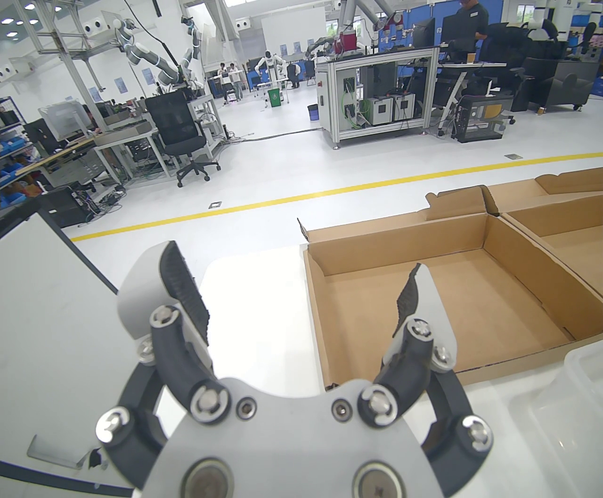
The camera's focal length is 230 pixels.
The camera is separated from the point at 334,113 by 264 cm.
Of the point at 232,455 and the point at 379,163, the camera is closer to the point at 232,455.
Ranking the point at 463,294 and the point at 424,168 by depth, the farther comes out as the point at 424,168.
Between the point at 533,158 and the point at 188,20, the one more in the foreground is the point at 533,158.
